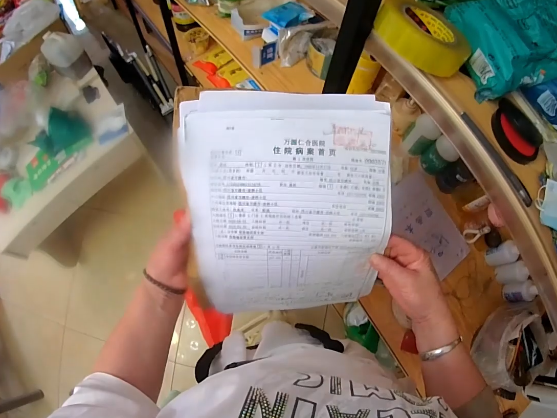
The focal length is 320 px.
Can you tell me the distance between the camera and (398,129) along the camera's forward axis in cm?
78.4

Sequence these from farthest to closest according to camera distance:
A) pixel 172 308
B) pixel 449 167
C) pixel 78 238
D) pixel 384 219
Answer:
1. pixel 78 238
2. pixel 449 167
3. pixel 172 308
4. pixel 384 219

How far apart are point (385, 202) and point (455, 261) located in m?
0.518

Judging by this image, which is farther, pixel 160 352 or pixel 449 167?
pixel 449 167

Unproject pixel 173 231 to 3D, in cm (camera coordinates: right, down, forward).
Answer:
(-12.5, 2.5, 36.2)

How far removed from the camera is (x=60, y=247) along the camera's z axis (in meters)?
1.696

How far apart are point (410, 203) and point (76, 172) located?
3.971 ft

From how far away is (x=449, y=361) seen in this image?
0.992ft

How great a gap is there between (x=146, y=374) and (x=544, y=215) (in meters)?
0.528

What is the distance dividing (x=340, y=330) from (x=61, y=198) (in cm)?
147.1

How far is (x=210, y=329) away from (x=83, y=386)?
376 millimetres

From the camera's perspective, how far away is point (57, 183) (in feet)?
3.474

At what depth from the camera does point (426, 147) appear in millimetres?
707

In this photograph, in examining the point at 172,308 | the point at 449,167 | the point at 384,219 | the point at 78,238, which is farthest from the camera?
the point at 78,238

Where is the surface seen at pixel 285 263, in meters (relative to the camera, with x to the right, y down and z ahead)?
(0.008, 0.063, 0.361)

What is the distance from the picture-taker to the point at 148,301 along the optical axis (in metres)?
0.350

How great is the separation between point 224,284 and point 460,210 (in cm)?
66.9

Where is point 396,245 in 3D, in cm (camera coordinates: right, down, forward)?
(13.9, 4.0, 35.2)

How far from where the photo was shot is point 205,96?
314mm

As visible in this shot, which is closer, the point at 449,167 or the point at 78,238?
the point at 449,167

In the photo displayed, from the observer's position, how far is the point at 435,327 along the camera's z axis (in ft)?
1.060

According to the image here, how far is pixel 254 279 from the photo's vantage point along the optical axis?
0.379 metres
